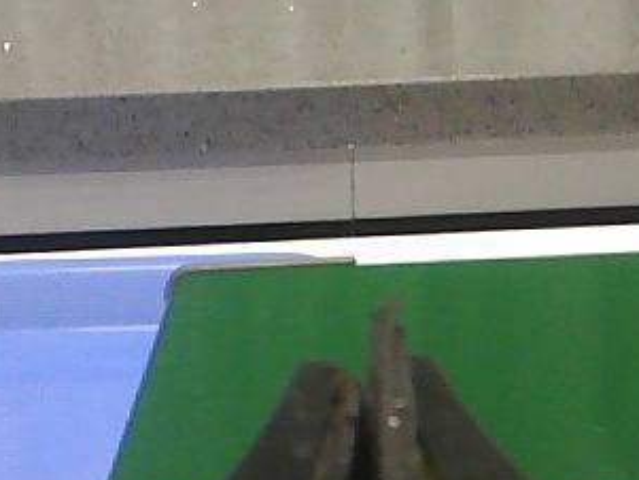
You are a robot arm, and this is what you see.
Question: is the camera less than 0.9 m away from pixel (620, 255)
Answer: Yep.

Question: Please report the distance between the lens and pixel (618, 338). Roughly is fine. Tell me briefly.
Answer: Somewhere near 0.38 m.

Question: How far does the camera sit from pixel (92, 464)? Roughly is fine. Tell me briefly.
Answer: Approximately 0.44 m.

